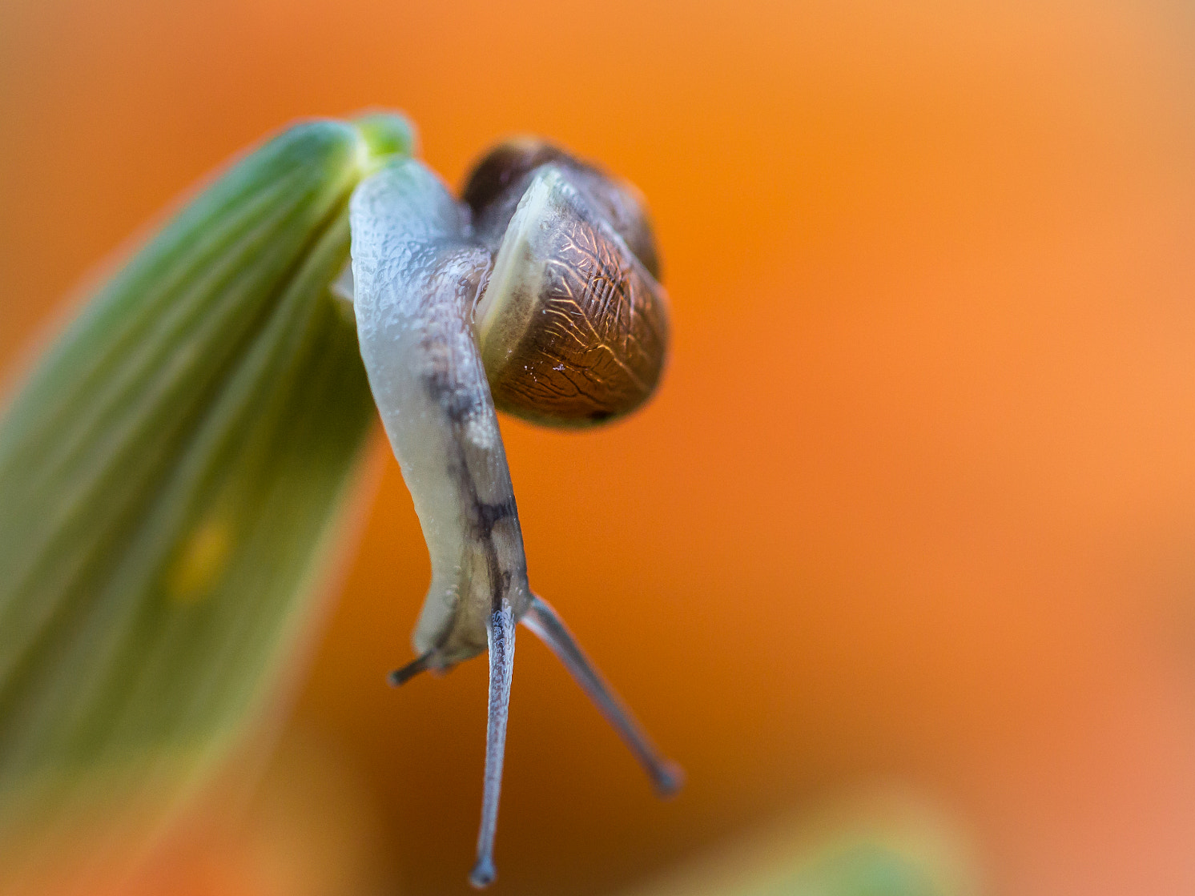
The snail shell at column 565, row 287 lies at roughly 2 inches from the camera.
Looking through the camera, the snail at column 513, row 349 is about 2 inches away.
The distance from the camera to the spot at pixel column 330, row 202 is 2 inches.
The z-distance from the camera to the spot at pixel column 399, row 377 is 2 inches.
